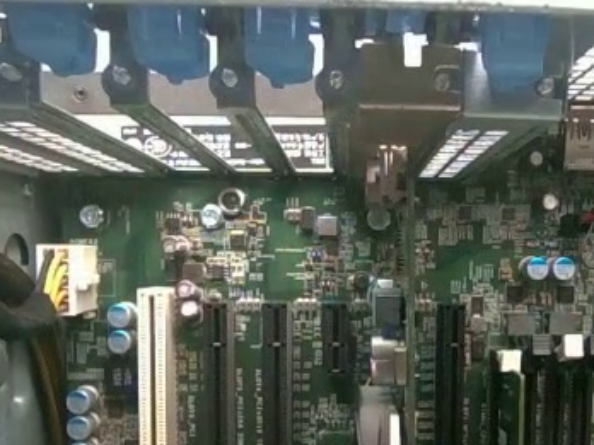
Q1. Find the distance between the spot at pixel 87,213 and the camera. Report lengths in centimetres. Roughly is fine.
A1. About 25 cm.

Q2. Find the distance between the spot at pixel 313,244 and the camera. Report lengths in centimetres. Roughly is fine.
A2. About 24 cm.

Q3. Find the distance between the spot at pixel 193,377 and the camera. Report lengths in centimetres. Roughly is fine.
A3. About 24 cm.

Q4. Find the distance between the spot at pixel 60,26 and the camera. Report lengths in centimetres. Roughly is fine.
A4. About 12 cm.

